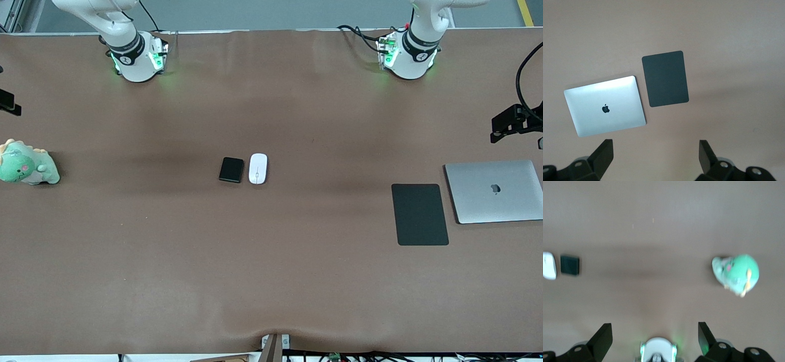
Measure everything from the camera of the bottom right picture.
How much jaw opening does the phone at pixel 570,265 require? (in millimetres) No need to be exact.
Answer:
Approximately 79 millimeters.
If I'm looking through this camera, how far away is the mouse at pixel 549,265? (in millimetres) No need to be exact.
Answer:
Approximately 625 millimeters.
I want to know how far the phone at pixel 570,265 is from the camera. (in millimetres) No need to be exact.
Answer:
Approximately 616 millimeters.
